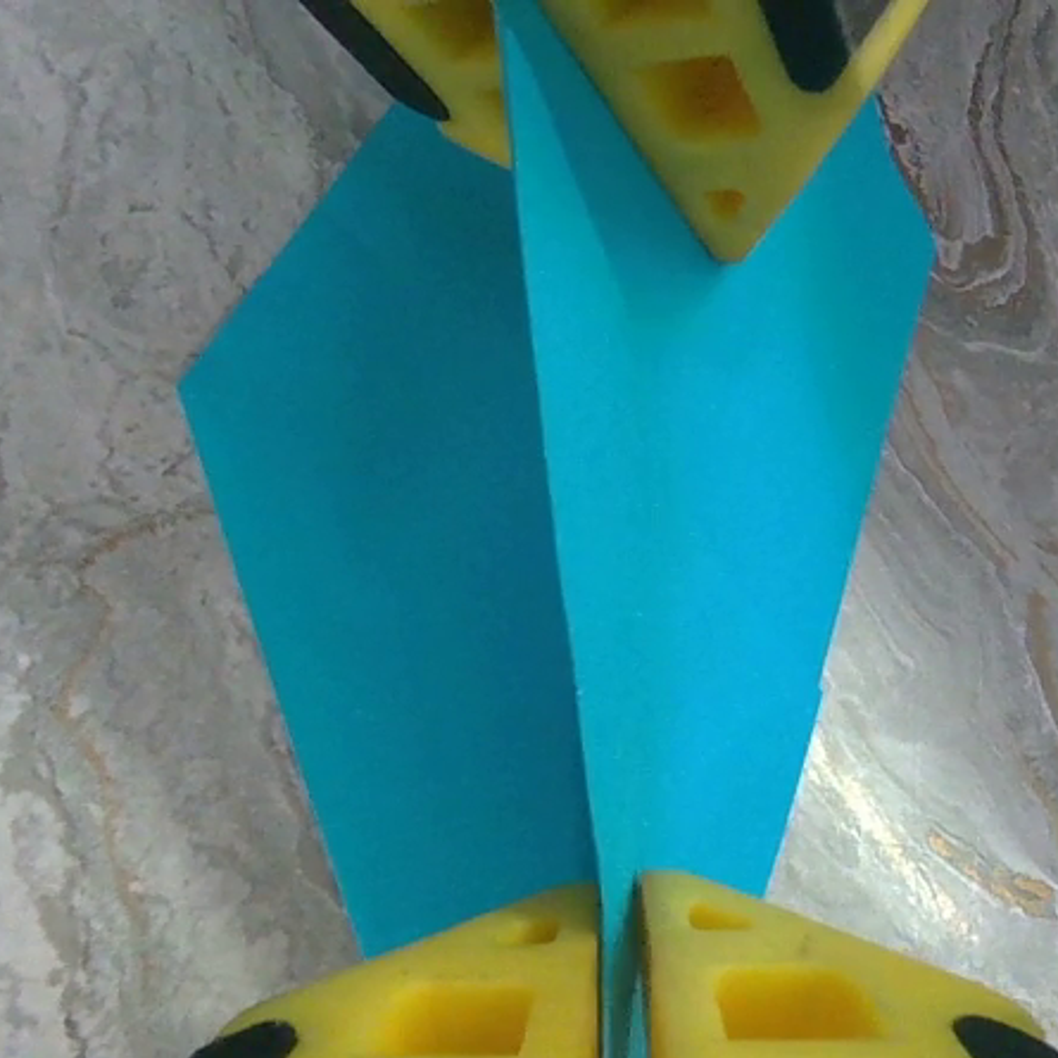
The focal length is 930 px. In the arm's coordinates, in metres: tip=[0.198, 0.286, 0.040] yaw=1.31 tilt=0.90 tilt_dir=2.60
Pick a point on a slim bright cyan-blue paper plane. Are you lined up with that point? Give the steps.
Slim bright cyan-blue paper plane: pixel (590, 474)
Where the gripper would land, going straight down: (560, 933)
Gap right in the picture ≈ -0.010 m (measured in the arm's xy plane; from this camera angle, the point appears right of the landing spot)
Gap up in the picture ≈ 0.038 m
Picture right, in the arm's axes = (cos(yaw), sin(yaw)) = (cos(1.31), sin(1.31)) = (0.258, 0.966)
Picture up, in the arm's axes = (-sin(yaw), cos(yaw)) = (-0.966, 0.258)
Move = gap right * picture right + gap up * picture up = -0.010 * (0.258, 0.966) + 0.038 * (-0.966, 0.258) = (-0.039, 0.000) m
Goal = tip + move = (0.198, 0.286) + (-0.039, 0.000) = (0.159, 0.286) m
Distance to move = sqrt((-0.039)^2 + 0.000^2) = 0.039 m
Lined up (within 0.02 m)? 0.039 >= 0.02, so no
